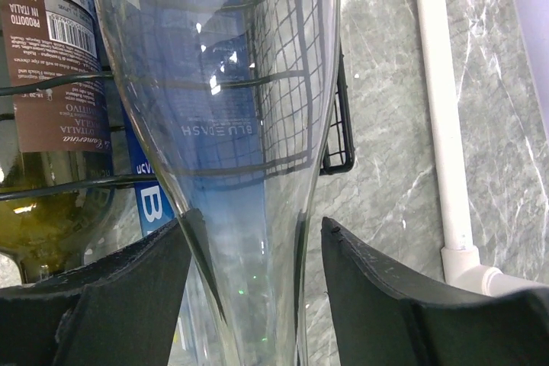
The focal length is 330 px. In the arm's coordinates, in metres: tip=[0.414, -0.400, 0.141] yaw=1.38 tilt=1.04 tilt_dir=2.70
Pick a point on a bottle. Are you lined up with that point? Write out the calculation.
Bottle: at (30, 137)
Where the gripper would land, going straight down: (204, 221)
Gap right in the image ≈ -0.099 m
Gap up in the image ≈ 0.038 m
Image right, in the arm's axes = (cos(yaw), sin(yaw)) = (cos(1.38), sin(1.38)) = (0.190, 0.982)
Image up, in the arm's axes = (-sin(yaw), cos(yaw)) = (-0.982, 0.190)
Move = gap right · image right + gap up · image up = -0.099 · (0.190, 0.982) + 0.038 · (-0.982, 0.190) = (-0.056, -0.090) m
New position = tip + move = (0.414, -0.400) + (-0.056, -0.090) = (0.358, -0.490) m
Distance to move = √((-0.056)² + (-0.090)²) = 0.106 m
Lined up (within 0.02 m)? 0.106 ≥ 0.02, so no
